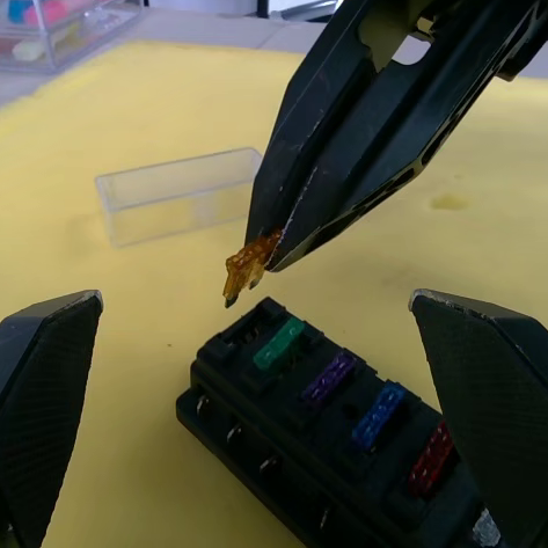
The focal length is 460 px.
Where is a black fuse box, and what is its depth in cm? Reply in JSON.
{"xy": [304, 446], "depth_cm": 11.4}
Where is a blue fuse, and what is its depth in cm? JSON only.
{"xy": [392, 394], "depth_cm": 11.9}
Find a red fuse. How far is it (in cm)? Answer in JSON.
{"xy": [425, 475], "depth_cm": 10.3}
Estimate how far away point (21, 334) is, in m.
0.07
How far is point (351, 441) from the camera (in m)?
0.11
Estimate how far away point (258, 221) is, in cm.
10.4
